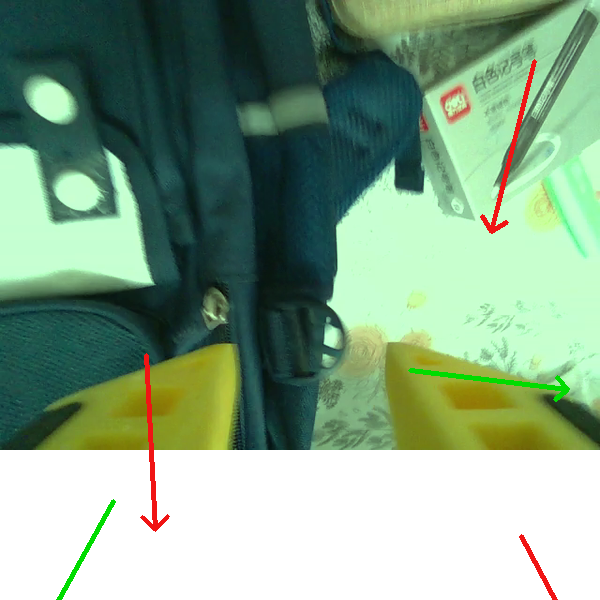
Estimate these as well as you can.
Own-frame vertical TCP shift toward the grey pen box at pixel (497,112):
Up.
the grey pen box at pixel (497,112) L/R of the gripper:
Right.
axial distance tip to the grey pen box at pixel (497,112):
14.1 cm.
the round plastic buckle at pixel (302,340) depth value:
15.9 cm.
